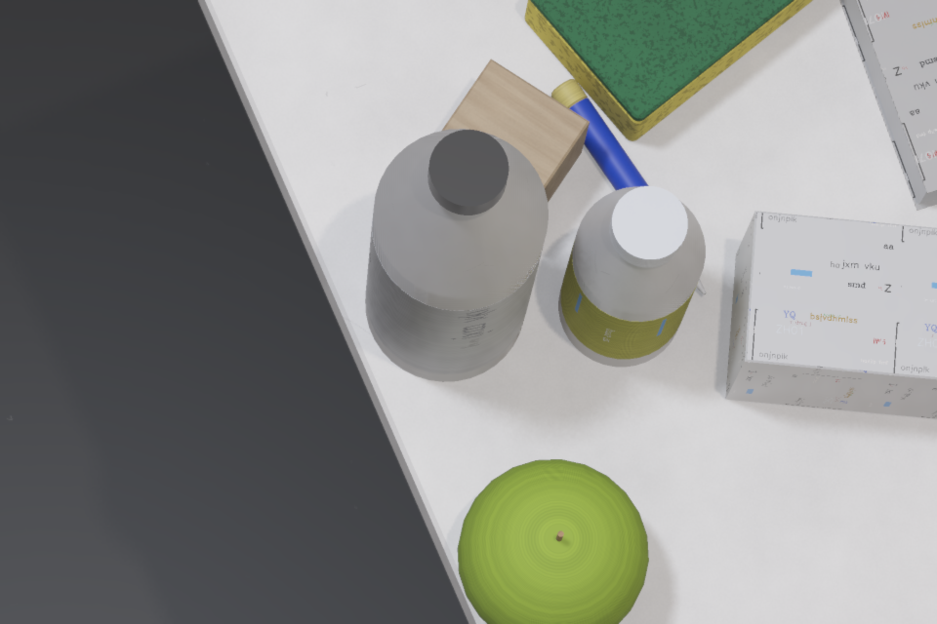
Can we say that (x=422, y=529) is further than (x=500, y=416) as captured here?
Yes

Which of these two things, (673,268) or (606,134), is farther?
(606,134)

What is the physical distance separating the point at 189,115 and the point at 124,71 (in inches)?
2.06

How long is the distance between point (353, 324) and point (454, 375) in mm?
50

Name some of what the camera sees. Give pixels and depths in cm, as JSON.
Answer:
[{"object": "bottle", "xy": [631, 276], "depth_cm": 157.9}]

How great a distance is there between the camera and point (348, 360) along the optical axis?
255.9cm

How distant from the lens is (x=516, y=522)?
160.1 centimetres

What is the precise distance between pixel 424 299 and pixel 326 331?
1.010m

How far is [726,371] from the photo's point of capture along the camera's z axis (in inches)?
66.57

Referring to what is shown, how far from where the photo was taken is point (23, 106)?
2589mm

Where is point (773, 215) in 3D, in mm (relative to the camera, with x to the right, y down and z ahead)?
(125, -40, 1633)

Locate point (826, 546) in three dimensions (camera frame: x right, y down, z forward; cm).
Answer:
(15.1, 9.9, 167.5)

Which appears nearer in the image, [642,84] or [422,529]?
[642,84]

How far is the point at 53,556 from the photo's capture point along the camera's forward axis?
252.0 centimetres

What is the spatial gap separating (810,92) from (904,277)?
127mm

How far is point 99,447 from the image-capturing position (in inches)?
99.92

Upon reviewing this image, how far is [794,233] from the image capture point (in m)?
1.631

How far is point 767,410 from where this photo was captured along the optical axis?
5.537ft
